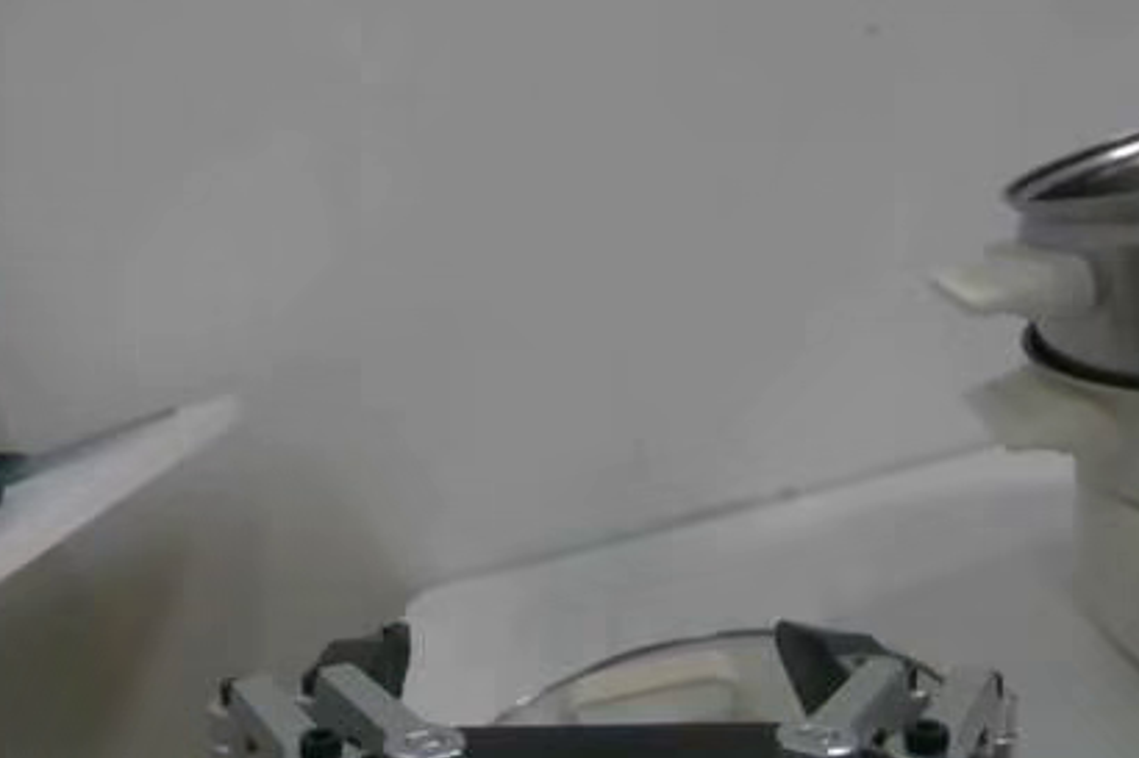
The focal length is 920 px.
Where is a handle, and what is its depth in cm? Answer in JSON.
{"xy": [1034, 284], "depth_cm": 35.9}
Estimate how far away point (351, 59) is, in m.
0.690
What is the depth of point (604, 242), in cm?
70.2
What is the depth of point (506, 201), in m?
0.702
